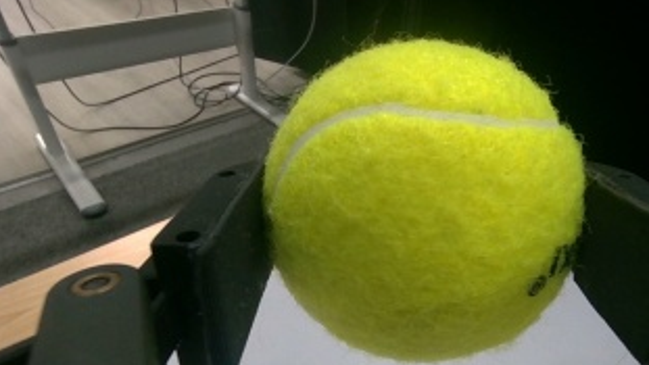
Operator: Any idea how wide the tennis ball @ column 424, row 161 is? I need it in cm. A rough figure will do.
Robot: About 7 centimetres across.
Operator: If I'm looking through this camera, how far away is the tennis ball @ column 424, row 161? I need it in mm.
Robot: The depth is 80 millimetres.
